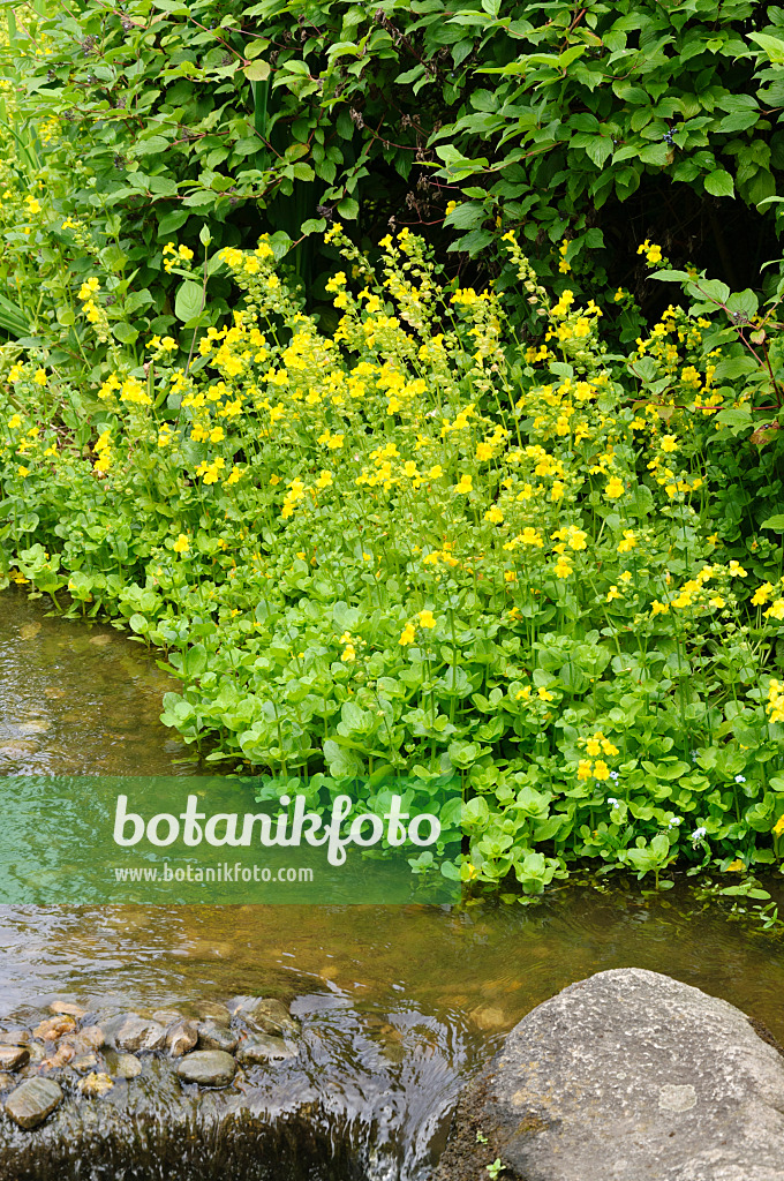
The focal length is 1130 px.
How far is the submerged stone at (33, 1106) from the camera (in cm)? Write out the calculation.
Edges: (53, 1080), (14, 1121)
Real span ≈ 9.7 cm
Apparent span = √((53 − 14)² + (1121 − 1080)²) = 57 px
Distance from the camera = focal length × real span / apparent span = 1130 × 9.7 / 57 = 192.3 cm
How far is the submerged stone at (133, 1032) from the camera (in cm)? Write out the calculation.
Edges: (100, 1024), (164, 1042)
Real span ≈ 12.0 cm
Apparent span = √((164 − 100)² + (1042 − 1024)²) = 66 px
Distance from the camera = focal length × real span / apparent span = 1130 × 12.0 / 66 = 205.5 cm
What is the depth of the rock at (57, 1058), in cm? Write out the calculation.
Edges: (44, 1072), (71, 1045)
Real span ≈ 6.8 cm
Apparent span = √((71 − 44)² + (1072 − 1045)²) = 38 px
Distance from the camera = focal length × real span / apparent span = 1130 × 6.8 / 38 = 202.2 cm
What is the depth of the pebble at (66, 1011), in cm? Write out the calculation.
Edges: (50, 1003), (88, 1012)
Real span ≈ 7.2 cm
Apparent span = √((88 − 50)² + (1012 − 1003)²) = 39 px
Distance from the camera = focal length × real span / apparent span = 1130 × 7.2 / 39 = 208.6 cm
